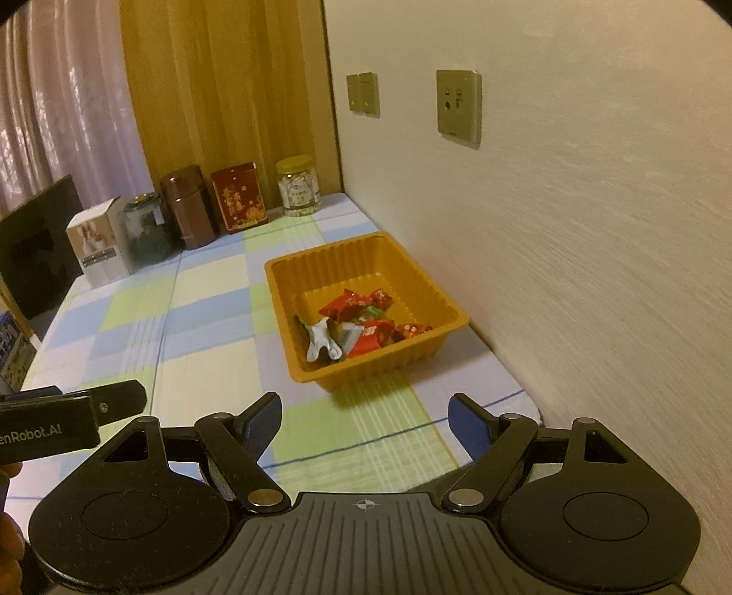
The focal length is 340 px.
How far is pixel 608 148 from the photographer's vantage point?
0.18 m

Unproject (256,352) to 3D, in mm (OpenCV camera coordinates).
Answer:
(-152, 51, 471)

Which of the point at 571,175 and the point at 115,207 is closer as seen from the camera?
the point at 571,175

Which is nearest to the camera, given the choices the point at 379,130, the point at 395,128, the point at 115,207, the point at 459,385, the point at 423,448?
the point at 423,448

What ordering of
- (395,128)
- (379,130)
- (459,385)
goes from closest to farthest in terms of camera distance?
(459,385), (395,128), (379,130)

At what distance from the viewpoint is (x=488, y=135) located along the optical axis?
0.31 meters

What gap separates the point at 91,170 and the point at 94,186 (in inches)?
3.44

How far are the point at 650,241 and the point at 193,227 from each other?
2.778 ft

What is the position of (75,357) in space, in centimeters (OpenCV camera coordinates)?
(-56.4, 8.0, 49.2)

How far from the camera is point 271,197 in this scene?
860 millimetres

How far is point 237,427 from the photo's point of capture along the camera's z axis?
9.2cm

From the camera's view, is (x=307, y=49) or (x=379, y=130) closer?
(x=379, y=130)

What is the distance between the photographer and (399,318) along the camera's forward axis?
495 millimetres

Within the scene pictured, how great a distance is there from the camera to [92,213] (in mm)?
609

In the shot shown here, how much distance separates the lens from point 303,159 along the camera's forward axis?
2.523 feet

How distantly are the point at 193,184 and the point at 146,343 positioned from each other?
39.8 cm

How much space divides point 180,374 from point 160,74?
0.70 meters

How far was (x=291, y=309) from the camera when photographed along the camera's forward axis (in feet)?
1.68

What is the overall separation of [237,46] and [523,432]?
2.992ft

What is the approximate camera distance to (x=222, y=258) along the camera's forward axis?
2.333ft

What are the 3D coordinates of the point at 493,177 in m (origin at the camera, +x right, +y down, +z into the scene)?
(0.139, -0.149, 0.327)

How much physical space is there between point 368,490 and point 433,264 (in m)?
0.36

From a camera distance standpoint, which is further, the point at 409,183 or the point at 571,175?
the point at 409,183
